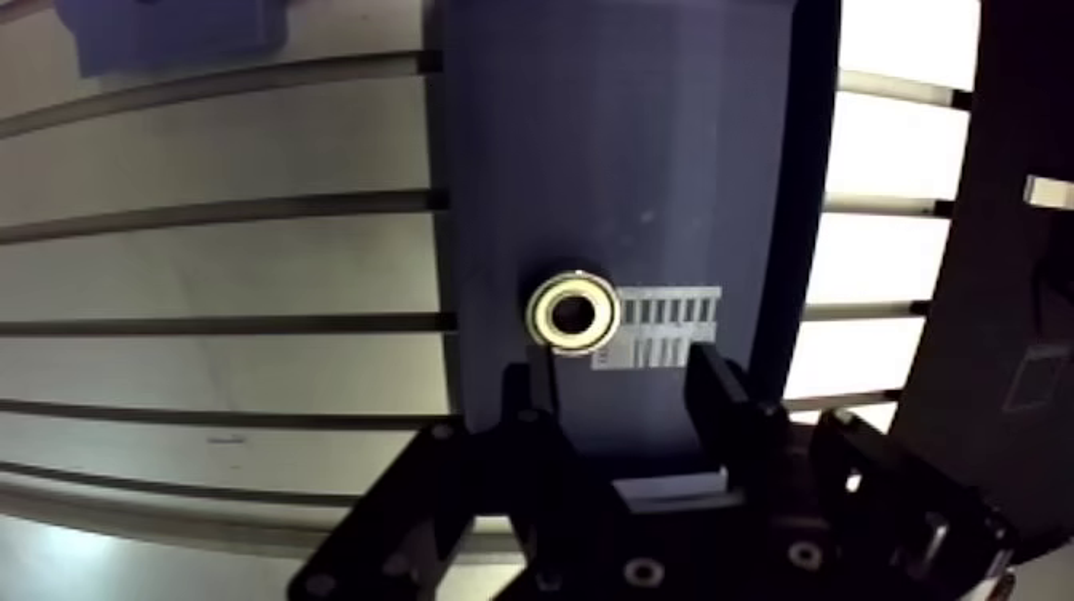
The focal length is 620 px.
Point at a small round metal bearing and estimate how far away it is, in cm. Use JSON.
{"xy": [572, 307], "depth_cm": 22.6}
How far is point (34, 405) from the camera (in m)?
0.263
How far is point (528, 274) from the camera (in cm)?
22.4
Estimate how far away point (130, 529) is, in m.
0.287
